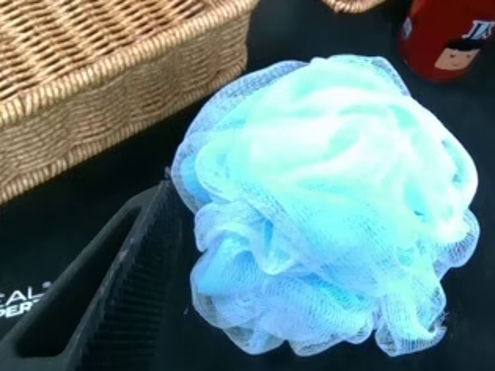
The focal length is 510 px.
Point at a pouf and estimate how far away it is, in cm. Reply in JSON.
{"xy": [335, 197], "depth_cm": 19.5}
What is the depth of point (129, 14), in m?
0.312
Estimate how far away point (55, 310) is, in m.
0.083
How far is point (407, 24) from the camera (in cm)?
34.3
